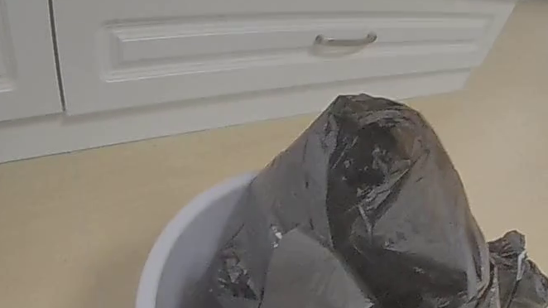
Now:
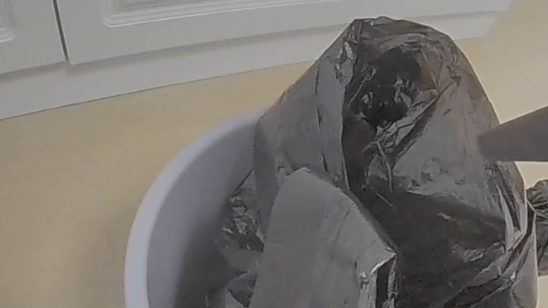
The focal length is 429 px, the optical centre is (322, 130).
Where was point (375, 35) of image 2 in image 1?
[356, 109]
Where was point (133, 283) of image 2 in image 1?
out of view
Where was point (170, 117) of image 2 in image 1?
[159, 167]
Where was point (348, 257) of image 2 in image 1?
[334, 306]
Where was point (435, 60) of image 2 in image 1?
[409, 134]
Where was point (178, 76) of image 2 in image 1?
[167, 129]
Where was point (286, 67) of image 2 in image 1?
[269, 121]
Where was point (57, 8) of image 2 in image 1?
[58, 63]
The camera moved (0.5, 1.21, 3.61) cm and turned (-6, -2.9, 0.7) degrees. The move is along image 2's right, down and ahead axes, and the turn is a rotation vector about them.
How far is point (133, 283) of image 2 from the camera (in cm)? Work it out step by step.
Same point in image 1: out of view, so can't triangulate
Depth by eye: about 18.8 cm
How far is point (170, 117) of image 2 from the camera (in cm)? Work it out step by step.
Same point in image 1: (159, 167)
Lens distortion: too large to triangulate
Depth by eye: about 56.0 cm
